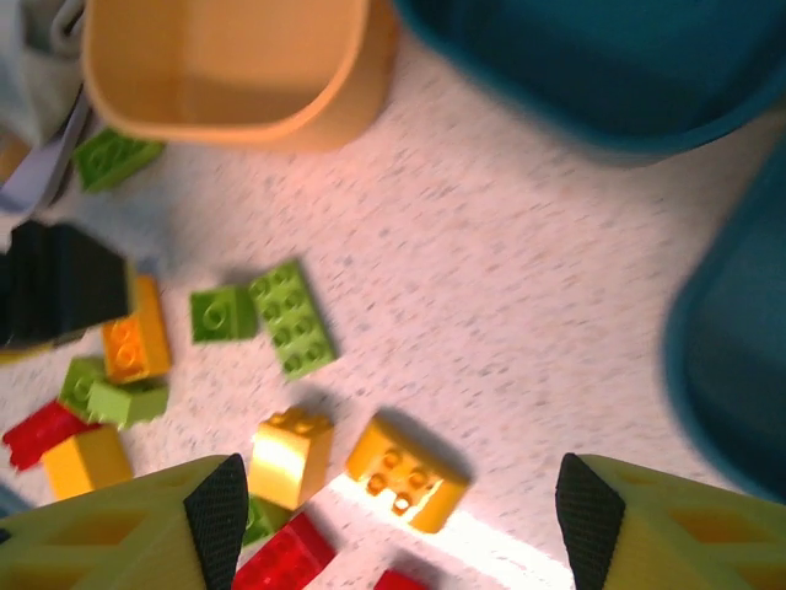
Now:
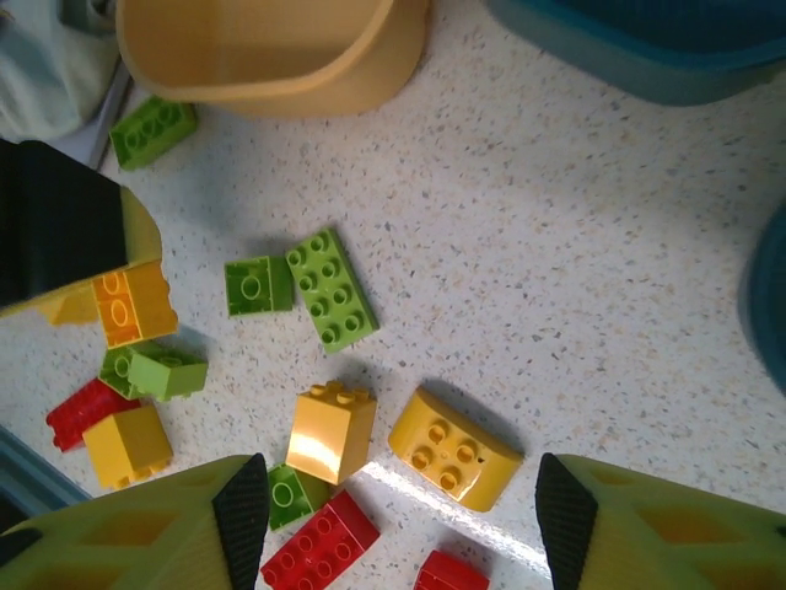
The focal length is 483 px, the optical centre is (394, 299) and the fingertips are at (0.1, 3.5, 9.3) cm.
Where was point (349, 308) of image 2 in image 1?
[310, 339]
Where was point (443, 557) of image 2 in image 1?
[396, 575]
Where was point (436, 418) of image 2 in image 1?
[390, 447]
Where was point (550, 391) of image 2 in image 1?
[496, 422]
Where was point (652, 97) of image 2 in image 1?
[589, 158]
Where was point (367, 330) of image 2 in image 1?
[327, 359]
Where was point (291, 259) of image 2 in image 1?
[254, 291]
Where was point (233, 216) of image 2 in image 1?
[198, 244]
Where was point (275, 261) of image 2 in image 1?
[239, 291]
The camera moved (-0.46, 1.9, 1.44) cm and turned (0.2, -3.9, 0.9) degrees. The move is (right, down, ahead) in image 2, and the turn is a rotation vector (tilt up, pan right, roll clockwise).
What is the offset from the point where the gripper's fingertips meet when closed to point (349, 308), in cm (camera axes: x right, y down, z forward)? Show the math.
Match in image 1: (310, 339)
Lens distortion: small
Corrected for the turn = (310, 339) rotated by (-0.2, 3.9, -0.9) degrees = (344, 341)
Parallax in y = 341 − 308 = 33 px
Pixels from centre = 341 − 299 = 42 px
Depth = (focal length × move down − pixels from centre × move ahead) ÷ parallax = (483 × 1.9 − 42 × 1.44) ÷ 33 = (917.7 − 60.48) ÷ 33 = 857.22 ÷ 33 = 26.0 cm
Right of the camera = (x − centre x) × depth ÷ focal length = (349 − 394) × 26.0 ÷ 483 = -2.4 cm
Down from the camera = (y − centre y) × depth ÷ focal length = (308 − 299) × 26.0 ÷ 483 = 0.5 cm
Offset = (right, down, depth) − fingertips = (-2.4, 0.5, 26.0) − (0.1, 3.5, 9.3) = (-2.5, -3.0, 16.7) cm
Between the fingers? no
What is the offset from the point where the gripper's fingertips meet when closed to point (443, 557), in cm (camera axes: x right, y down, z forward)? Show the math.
Match in image 1: (396, 575)
Lens distortion: small
Corrected for the turn = (396, 575) rotated by (-0.2, 3.9, -0.9) degrees = (433, 578)
Parallax in y = 578 − 557 = 21 px
Pixels from centre = 578 − 299 = 279 px
Depth = (focal length × move down − pixels from centre × move ahead) ÷ parallax = (483 × 1.9 − 279 × 1.44) ÷ 21 = (917.7 − 401.76) ÷ 21 = 515.94 ÷ 21 = 24.6 cm
Right of the camera ≈ 2.5 cm
Down from the camera ≈ 13.3 cm
Offset = (right, down, depth) − fingertips = (2.5, 13.3, 24.6) − (0.1, 3.5, 9.3) = (2.4, 9.8, 15.3) cm
Between the fingers? no
